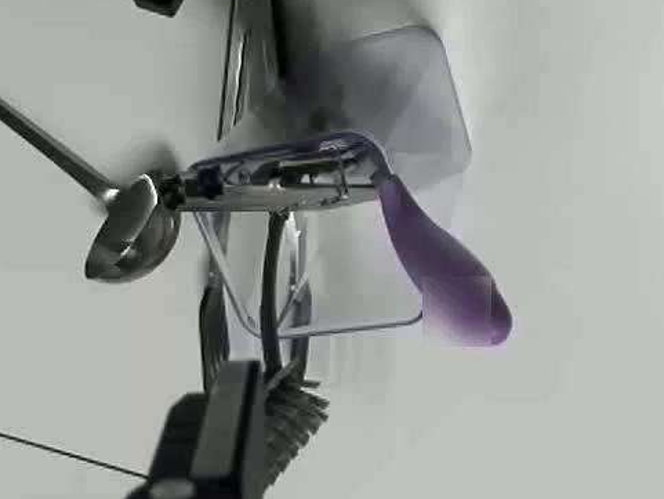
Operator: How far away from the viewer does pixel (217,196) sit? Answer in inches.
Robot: 17.5
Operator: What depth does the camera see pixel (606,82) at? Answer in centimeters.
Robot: 54.2
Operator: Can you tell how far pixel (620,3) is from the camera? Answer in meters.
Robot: 0.518
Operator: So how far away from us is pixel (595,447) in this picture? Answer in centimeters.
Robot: 68.0
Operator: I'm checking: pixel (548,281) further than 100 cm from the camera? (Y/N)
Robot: N
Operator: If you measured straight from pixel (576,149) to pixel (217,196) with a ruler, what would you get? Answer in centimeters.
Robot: 23.8
